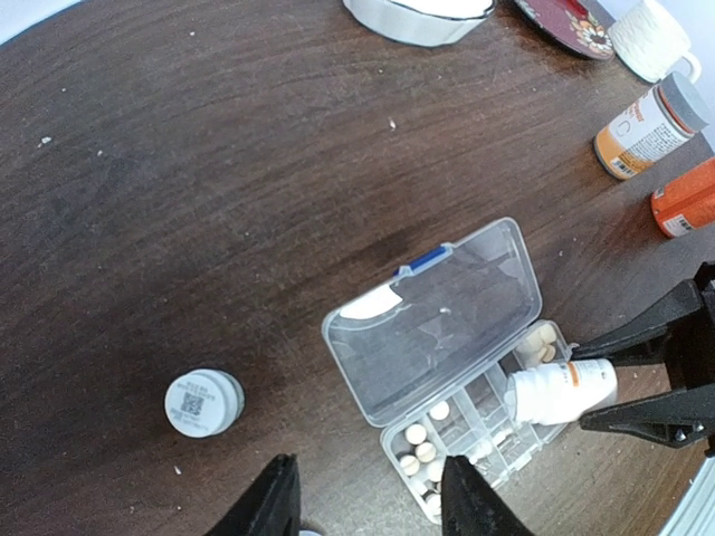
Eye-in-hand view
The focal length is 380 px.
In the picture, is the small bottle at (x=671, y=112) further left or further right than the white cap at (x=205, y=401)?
right
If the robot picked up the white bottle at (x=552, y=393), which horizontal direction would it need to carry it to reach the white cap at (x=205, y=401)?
left
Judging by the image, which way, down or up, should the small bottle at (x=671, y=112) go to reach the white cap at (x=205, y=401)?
down
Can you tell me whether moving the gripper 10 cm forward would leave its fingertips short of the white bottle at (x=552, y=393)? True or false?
False
